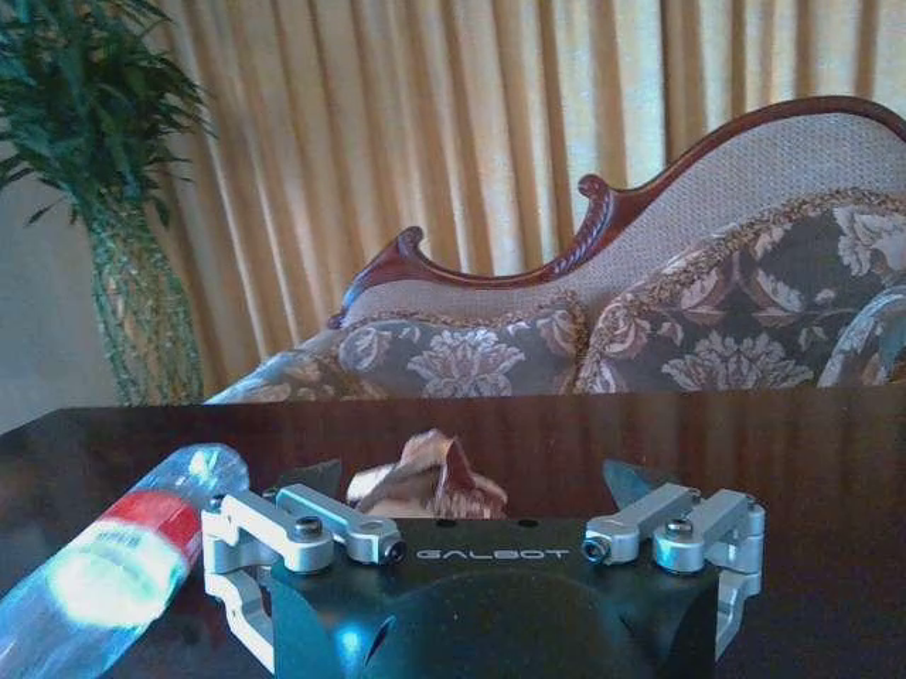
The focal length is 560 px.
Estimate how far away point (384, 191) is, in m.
2.306
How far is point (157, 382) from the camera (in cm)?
207.1
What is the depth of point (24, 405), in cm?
239.7
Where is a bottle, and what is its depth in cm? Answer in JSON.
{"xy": [74, 616], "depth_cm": 26.2}
